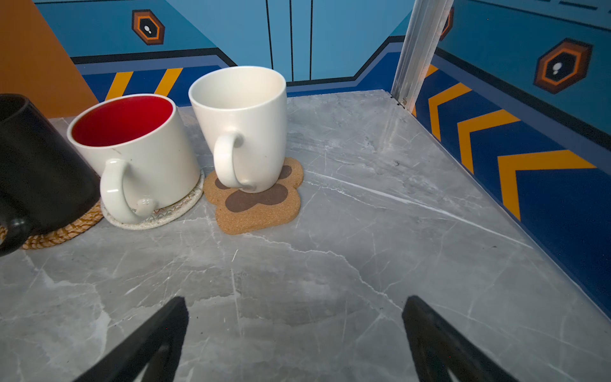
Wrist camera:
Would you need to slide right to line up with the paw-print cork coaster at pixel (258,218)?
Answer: nope
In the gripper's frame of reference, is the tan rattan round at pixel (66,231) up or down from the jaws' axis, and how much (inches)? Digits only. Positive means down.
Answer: 1.9
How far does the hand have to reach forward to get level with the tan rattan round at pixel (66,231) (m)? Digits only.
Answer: 0.112
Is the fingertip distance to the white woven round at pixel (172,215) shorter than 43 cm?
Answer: yep
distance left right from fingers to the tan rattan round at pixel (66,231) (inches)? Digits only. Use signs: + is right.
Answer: -9.0
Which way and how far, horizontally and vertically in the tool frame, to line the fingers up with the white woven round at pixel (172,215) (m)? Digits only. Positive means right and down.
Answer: [-0.127, 0.039]
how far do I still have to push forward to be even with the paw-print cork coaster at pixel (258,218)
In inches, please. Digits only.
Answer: 4.7
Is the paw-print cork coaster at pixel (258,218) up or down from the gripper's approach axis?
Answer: down
